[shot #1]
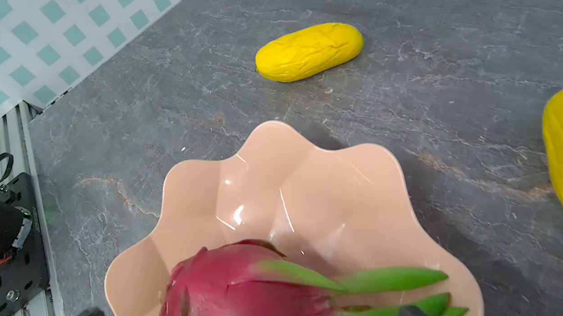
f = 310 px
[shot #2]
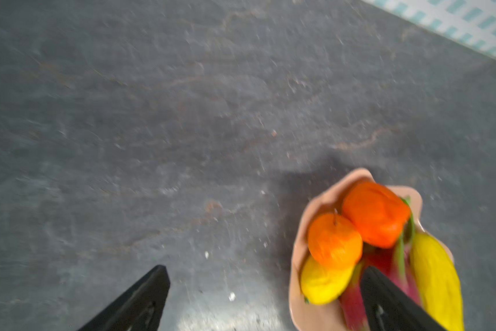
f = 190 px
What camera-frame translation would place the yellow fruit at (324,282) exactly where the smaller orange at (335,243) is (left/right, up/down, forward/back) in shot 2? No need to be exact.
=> 1 centimetre right, 4 centimetres up and 0 centimetres back
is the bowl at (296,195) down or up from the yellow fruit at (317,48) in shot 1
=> Down
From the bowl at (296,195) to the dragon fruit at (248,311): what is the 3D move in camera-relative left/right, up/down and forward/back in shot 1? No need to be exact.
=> 4 centimetres left, 5 centimetres down and 10 centimetres back
